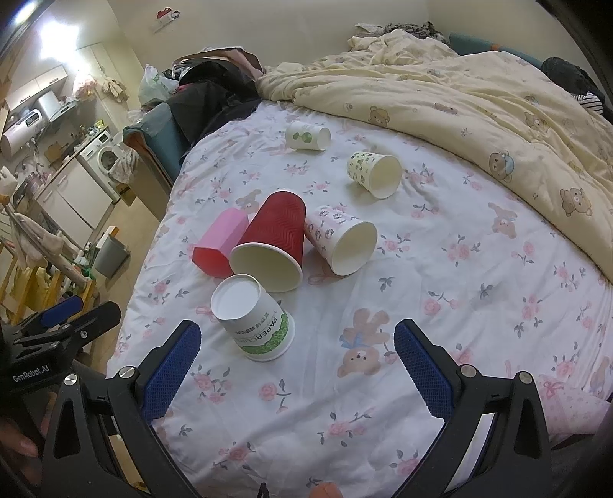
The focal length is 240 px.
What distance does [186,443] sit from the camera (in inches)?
7.01

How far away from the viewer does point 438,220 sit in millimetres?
284

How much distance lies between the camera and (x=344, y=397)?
0.191 meters

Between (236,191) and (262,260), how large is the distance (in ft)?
0.815

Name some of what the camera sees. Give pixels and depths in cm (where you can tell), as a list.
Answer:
- red ribbed cup [274, 239]: 24.7 cm
- yellow-patterned cup [374, 172]: 31.3 cm
- cream duvet [479, 96]
- white patterned cup [341, 239]: 26.1 cm
- pink faceted cup [220, 243]: 29.4 cm
- green band [271, 343]

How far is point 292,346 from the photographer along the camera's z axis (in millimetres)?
245

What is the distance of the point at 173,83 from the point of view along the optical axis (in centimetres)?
88.2

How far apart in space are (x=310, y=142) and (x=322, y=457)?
51.2cm

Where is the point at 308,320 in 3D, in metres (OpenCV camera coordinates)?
(0.013, 0.074, 0.260)

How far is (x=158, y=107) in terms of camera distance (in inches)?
20.25

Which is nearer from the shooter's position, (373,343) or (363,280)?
(373,343)

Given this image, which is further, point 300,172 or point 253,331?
point 300,172

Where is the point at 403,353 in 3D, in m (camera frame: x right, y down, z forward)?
(0.050, 0.047, 0.097)

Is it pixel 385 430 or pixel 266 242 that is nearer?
pixel 385 430

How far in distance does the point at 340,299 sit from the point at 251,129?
0.576 meters

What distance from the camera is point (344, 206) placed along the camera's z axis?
1.155 ft

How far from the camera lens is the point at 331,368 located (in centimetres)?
21.6

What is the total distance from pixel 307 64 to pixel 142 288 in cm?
146.8
